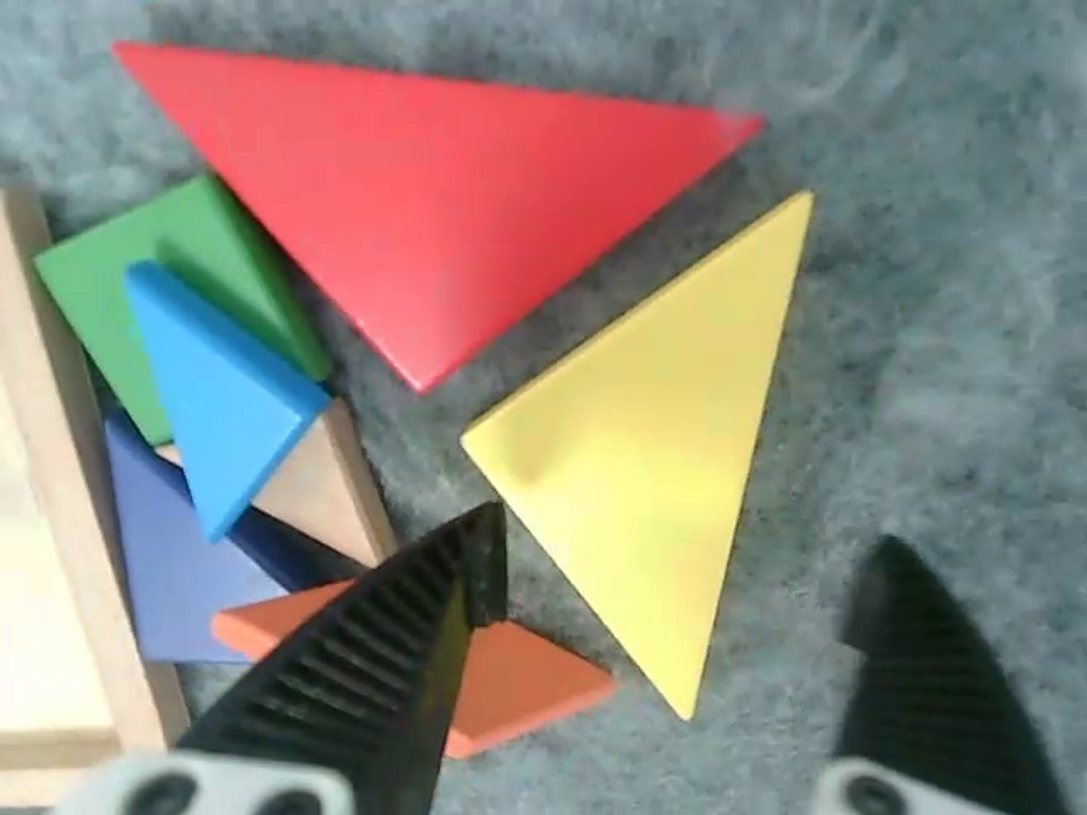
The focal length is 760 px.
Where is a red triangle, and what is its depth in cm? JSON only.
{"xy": [439, 204], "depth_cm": 12.0}
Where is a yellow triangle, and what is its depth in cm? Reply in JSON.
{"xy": [620, 450], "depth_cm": 13.3}
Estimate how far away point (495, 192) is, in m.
0.119
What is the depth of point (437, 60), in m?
0.120
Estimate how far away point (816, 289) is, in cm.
12.7
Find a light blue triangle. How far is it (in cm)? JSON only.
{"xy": [240, 406], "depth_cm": 12.2}
